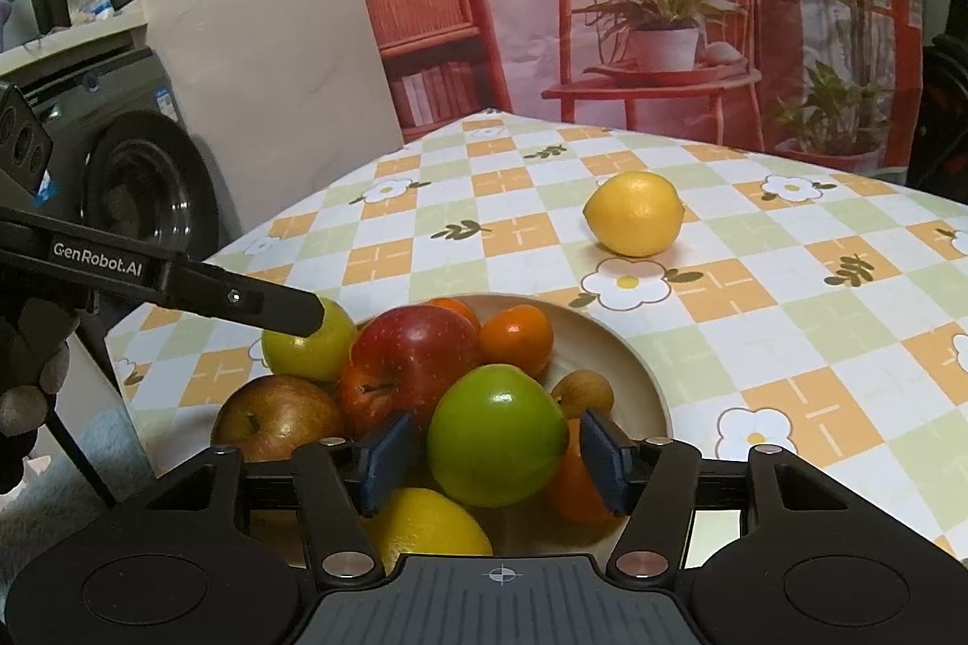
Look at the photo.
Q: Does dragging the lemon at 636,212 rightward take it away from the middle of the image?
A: Yes.
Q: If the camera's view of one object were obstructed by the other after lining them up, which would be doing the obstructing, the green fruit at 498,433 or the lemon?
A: The green fruit.
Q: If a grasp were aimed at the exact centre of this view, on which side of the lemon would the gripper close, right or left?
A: Left.
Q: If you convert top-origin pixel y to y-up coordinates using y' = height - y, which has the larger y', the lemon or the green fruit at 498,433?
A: The lemon.
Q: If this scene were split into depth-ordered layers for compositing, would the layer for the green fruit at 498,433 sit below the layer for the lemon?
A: No.
